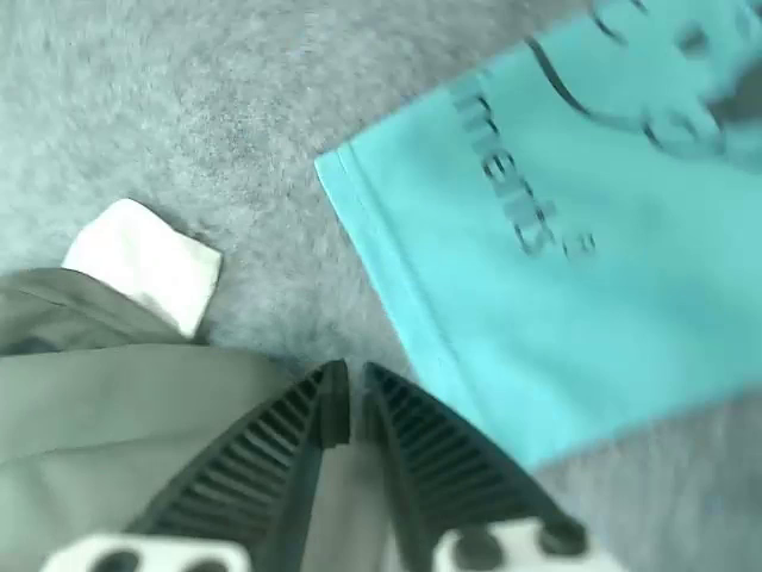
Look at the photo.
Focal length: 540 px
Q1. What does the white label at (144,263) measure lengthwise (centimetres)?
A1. 6.1

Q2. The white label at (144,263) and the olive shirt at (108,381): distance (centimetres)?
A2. 5.3

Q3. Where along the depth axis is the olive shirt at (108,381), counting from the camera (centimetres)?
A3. 20.7

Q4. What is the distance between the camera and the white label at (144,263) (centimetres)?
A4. 23.3

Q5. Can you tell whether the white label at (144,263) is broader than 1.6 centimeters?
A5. Yes.

